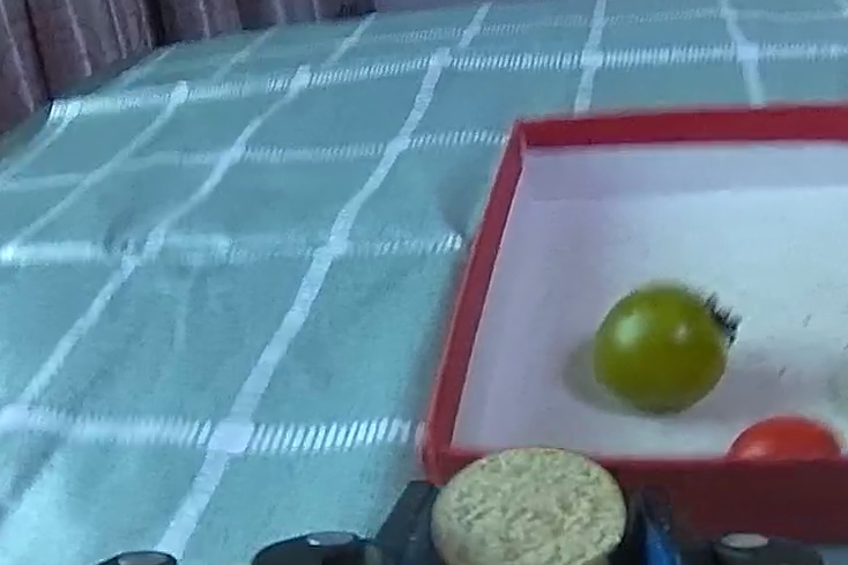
Operator: The green tomato at (x=663, y=340) is where the red box at (x=830, y=221) has to end up. Which way does it move, left or right?
Robot: Left.
Operator: The red cherry tomato at (x=766, y=429) stays put; to reach it, must the red box at (x=830, y=221) move farther from the camera or closer to it?
Robot: Closer.
Operator: In the image, to move the red box at (x=830, y=221) to the green tomato at (x=663, y=340), is the direction down or up?
Robot: Down.
